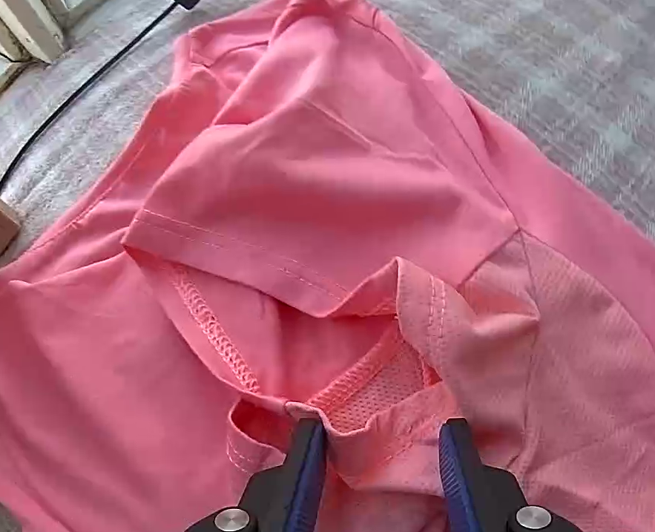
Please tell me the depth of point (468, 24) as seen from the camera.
21 cm, roughly.
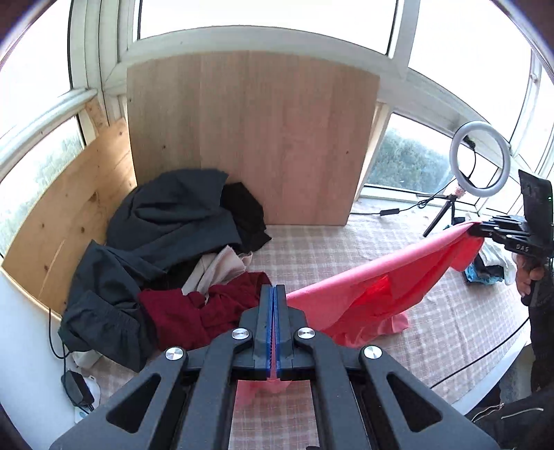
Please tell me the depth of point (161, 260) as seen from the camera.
37 cm, roughly.
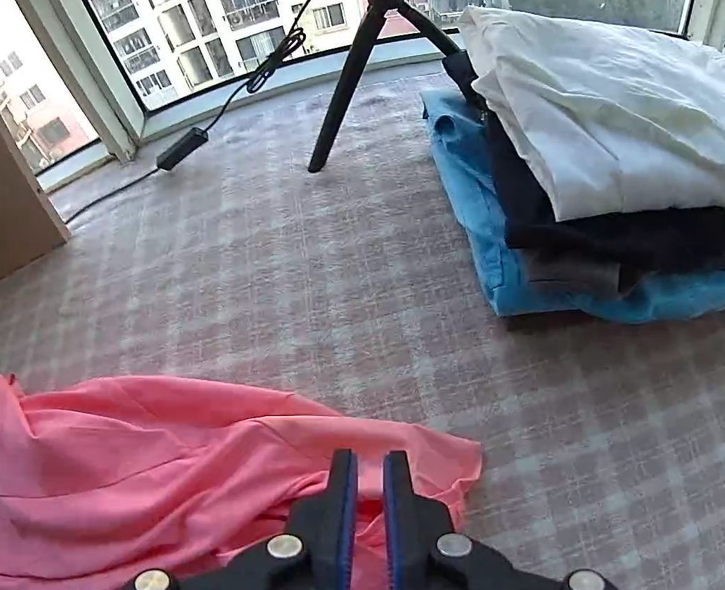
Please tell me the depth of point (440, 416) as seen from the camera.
27 cm, roughly.
